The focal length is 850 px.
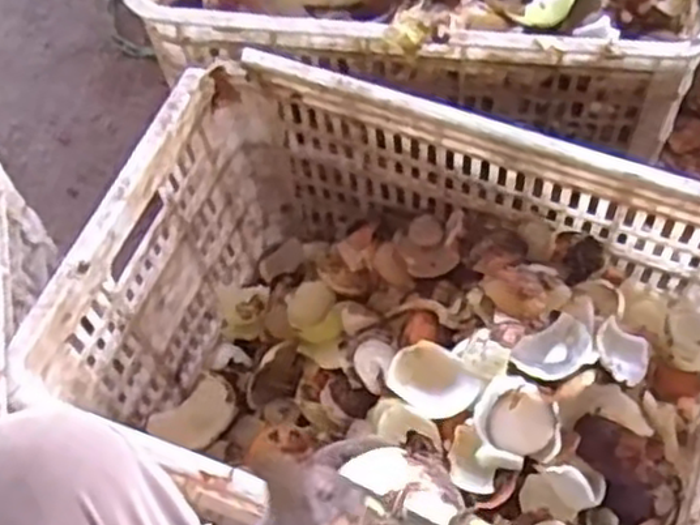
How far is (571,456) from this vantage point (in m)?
0.640

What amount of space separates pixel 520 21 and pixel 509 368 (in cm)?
33.6

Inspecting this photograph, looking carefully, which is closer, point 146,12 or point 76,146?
point 146,12

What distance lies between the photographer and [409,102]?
728mm

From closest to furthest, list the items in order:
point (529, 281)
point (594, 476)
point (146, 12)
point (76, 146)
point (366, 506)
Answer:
point (366, 506), point (594, 476), point (529, 281), point (146, 12), point (76, 146)

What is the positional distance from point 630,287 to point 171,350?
1.474 feet

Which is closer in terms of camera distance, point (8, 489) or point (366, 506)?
point (366, 506)

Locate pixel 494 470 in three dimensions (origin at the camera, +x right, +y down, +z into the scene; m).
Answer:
(0.112, 0.162, 0.648)

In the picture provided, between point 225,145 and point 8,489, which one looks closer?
point 8,489

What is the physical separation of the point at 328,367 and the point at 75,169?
0.458 meters

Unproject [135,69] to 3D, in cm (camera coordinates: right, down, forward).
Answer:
(-27.6, -24.7, 117.3)

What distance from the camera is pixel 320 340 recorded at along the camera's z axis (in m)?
0.847

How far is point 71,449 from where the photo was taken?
43.8 centimetres

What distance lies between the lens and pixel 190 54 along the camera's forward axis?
2.803 ft

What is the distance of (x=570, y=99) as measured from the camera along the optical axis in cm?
82.7

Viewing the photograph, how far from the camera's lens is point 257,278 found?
0.973m

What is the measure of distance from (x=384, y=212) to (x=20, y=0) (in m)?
0.696

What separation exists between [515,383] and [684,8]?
41.9 centimetres

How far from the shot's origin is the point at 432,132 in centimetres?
74.0

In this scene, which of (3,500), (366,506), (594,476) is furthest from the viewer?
(594,476)

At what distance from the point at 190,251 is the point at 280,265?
0.171 m

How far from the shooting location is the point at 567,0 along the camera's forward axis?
2.584 ft

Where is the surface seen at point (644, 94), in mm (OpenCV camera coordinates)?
(278, -158, 803)
